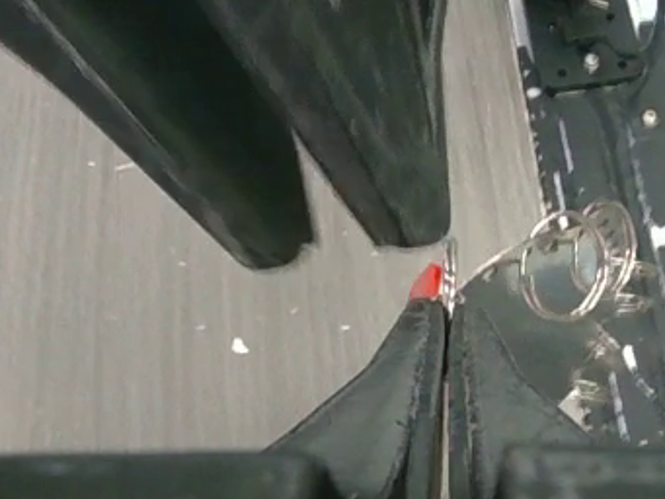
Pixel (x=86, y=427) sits 51 centimetres from the camera.
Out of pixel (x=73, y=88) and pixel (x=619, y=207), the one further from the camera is pixel (x=619, y=207).
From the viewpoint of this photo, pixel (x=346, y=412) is 9 centimetres away.
